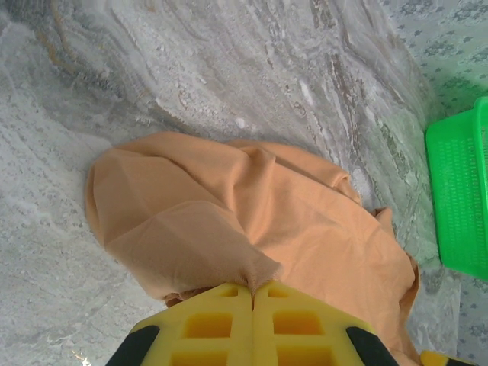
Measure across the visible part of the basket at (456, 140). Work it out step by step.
Actual span ≈ 30.4 cm
Opposite edges: (456, 115), (456, 269)
Span in pixels = 269 - 115 = 154 px
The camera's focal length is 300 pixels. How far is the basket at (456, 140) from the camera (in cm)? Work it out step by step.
Depth = focal length × actual span / span in pixels = 300 × 30.4 / 154 = 59.2 cm
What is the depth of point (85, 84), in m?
0.202
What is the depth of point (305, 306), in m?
0.072
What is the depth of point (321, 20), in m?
0.384
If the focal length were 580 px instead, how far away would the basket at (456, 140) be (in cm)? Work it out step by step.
Depth = focal length × actual span / span in pixels = 580 × 30.4 / 154 = 114.5 cm
